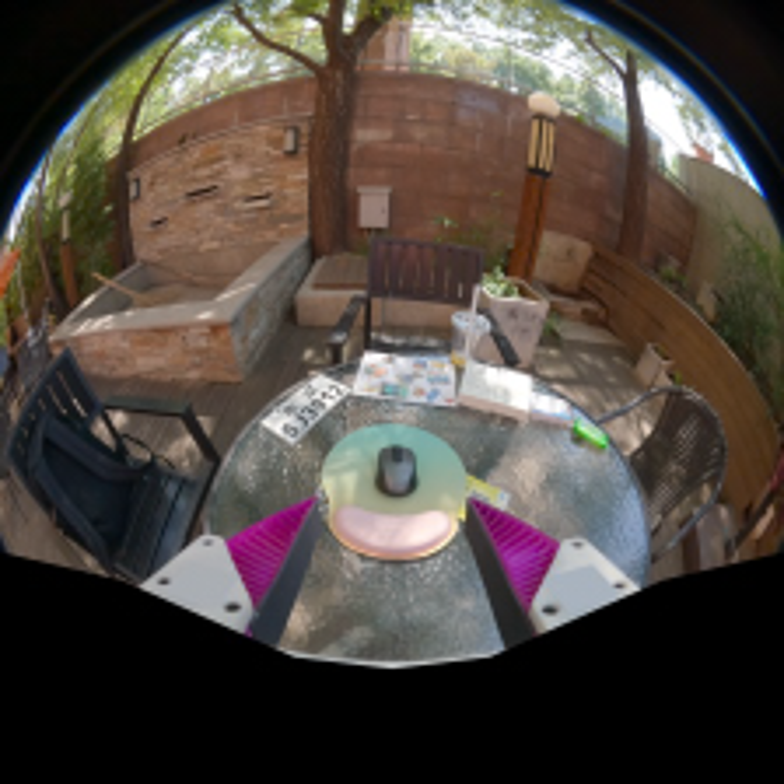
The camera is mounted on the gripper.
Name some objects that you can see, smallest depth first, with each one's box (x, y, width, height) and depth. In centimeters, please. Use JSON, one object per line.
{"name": "green mouse pad", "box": [322, 424, 144, 136], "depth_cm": 38.6}
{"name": "black computer mouse", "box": [374, 444, 42, 53], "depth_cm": 44.2}
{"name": "green object", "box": [574, 420, 35, 28], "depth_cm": 55.0}
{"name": "sticker sheet", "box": [262, 374, 88, 70], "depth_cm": 59.3}
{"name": "white book", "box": [458, 360, 74, 60], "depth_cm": 61.3}
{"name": "sticker sheet", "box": [354, 354, 101, 52], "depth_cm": 65.6}
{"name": "black chair", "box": [326, 238, 192, 130], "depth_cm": 120.4}
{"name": "stone planter", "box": [472, 276, 78, 92], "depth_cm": 176.1}
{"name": "green object", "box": [483, 266, 39, 32], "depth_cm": 180.7}

